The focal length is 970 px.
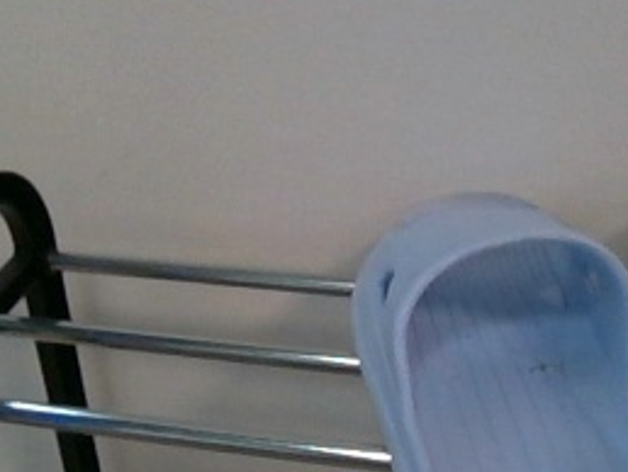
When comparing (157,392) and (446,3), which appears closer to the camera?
(446,3)

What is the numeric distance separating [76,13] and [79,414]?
18.8cm

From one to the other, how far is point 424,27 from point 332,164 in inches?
3.01

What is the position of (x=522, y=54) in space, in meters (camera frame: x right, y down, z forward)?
(0.089, -0.077, 0.428)

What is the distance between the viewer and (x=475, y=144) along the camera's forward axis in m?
0.449

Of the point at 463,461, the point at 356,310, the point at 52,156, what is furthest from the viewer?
the point at 52,156

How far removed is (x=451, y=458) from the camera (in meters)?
0.320

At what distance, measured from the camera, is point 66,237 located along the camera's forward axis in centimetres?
51.0

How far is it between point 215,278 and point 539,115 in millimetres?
166

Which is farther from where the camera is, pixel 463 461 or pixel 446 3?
pixel 446 3

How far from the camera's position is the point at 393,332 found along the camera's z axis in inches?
13.55

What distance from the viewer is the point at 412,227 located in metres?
0.409

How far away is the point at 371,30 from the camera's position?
0.435m

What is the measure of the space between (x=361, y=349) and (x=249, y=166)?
0.430 feet

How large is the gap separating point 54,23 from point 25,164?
2.96 inches

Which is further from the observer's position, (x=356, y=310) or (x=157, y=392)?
(x=157, y=392)

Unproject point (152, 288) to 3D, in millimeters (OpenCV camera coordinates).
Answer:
(-85, 28, 515)

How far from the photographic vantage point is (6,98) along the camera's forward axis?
1.579 feet

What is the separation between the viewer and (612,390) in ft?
1.109

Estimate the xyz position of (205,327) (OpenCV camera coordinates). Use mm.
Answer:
(-58, 50, 520)

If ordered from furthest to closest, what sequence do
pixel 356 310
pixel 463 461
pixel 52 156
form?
pixel 52 156 > pixel 356 310 > pixel 463 461

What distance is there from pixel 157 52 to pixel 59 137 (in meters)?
0.069

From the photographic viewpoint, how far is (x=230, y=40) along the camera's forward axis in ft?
1.472
